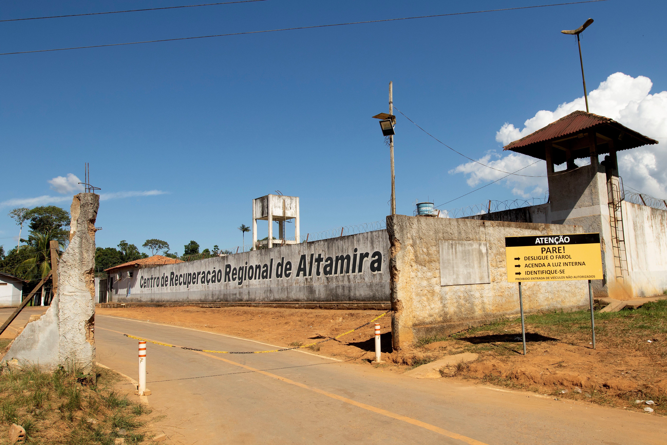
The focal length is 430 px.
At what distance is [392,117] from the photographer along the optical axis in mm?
14938

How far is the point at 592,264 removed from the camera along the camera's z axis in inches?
387

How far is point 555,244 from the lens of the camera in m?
10.0

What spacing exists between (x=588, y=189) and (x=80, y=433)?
18.2 meters

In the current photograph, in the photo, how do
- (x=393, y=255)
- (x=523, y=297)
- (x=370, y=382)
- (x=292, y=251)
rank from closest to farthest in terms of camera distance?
(x=370, y=382)
(x=393, y=255)
(x=523, y=297)
(x=292, y=251)

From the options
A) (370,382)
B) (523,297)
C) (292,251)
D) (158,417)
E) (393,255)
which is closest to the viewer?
(158,417)

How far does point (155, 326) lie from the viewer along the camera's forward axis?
20.9 meters

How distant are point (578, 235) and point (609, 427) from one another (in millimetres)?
5366

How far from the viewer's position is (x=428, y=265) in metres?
11.8

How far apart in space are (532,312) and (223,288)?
20.4 metres

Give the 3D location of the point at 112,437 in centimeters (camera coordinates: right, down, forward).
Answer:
(-275, 268, 542)

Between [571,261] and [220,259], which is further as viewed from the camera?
[220,259]

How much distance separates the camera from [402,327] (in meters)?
11.0

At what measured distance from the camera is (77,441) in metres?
5.12

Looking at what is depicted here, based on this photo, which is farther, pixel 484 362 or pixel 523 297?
pixel 523 297

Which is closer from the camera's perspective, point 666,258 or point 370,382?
point 370,382

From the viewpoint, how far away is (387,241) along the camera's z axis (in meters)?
17.5

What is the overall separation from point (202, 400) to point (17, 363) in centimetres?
343

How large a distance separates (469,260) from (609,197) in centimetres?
888

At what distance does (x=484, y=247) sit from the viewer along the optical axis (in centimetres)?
1318

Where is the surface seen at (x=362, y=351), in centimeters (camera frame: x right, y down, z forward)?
(81, 357, 1202)

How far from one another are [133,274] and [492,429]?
138ft

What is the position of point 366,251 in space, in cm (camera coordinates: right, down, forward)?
(142, 122, 1861)
